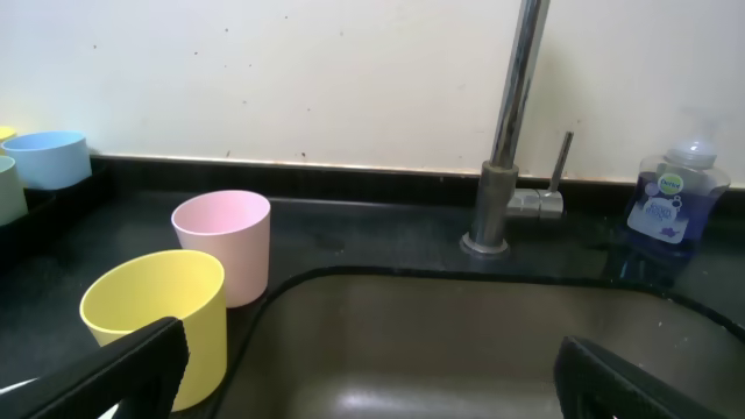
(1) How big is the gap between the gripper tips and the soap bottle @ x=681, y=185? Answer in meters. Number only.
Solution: 0.431
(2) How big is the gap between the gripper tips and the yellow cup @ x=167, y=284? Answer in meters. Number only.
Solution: 0.211
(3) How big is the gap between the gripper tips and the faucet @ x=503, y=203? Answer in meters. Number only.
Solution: 0.308
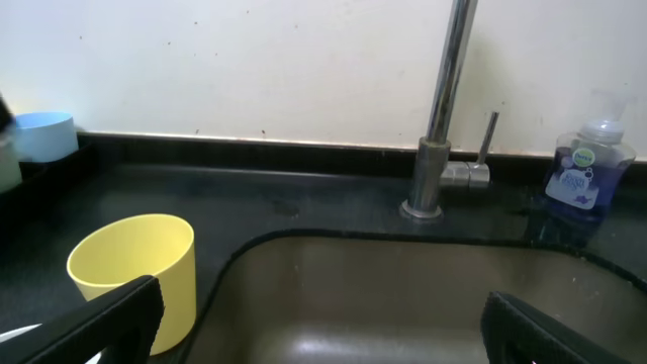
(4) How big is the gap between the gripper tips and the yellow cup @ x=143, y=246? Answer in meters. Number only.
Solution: 0.210
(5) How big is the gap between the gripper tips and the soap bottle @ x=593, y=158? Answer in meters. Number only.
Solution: 0.430
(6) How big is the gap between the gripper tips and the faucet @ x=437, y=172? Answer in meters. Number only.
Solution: 0.306
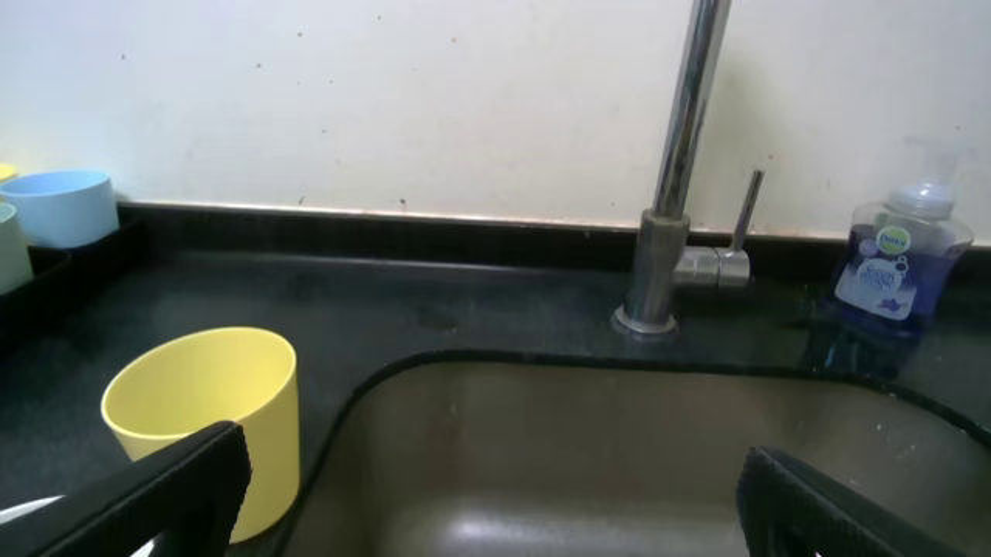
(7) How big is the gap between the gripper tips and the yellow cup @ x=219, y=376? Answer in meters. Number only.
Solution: 0.210
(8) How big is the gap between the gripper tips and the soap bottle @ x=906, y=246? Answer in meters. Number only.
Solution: 0.429
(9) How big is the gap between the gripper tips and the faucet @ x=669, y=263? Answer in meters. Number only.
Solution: 0.306
